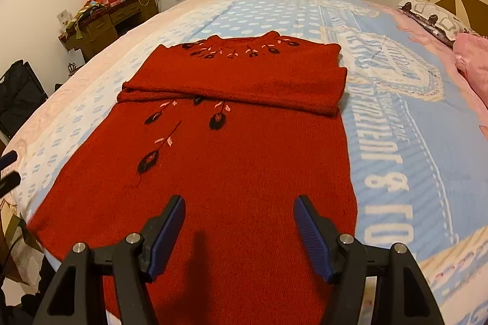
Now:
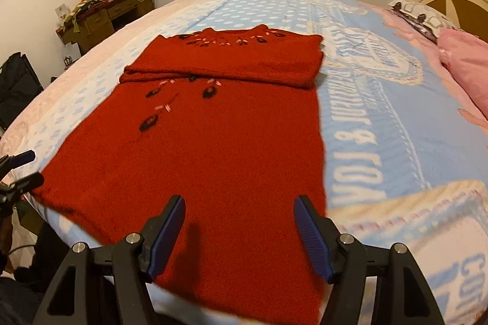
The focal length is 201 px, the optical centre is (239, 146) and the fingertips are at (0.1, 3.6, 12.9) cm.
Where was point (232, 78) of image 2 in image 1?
[244, 101]
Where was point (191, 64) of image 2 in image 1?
[196, 83]
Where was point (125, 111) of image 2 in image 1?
[122, 140]
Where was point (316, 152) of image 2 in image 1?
[346, 205]
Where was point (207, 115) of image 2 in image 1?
[216, 152]
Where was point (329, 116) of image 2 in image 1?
[357, 153]
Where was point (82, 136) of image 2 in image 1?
[78, 168]
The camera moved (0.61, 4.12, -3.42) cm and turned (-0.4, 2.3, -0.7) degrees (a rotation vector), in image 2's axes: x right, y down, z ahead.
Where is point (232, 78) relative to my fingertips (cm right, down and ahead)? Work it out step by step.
Same point in image 1: (244, 101)
Lens distortion: too large to triangulate
Estimated depth ≈ 28.0 cm
Right of the camera ≈ -0.9 cm
Down from the camera ≈ -9.9 cm
From the fingertips = (right, down, depth) − fingertips = (-0.9, -9.9, 28.0) − (0.1, 3.6, 12.9) = (-1.0, -13.5, 15.1) cm
Between the fingers? no
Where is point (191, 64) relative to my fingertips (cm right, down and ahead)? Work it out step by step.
Same point in image 1: (196, 83)
Lens distortion: too large to triangulate
Estimated depth ≈ 31.2 cm
Right of the camera ≈ -8.0 cm
Down from the camera ≈ -13.8 cm
From the fingertips = (right, down, depth) − fingertips = (-8.0, -13.8, 31.2) − (0.1, 3.6, 12.9) = (-8.1, -17.4, 18.3) cm
Between the fingers? no
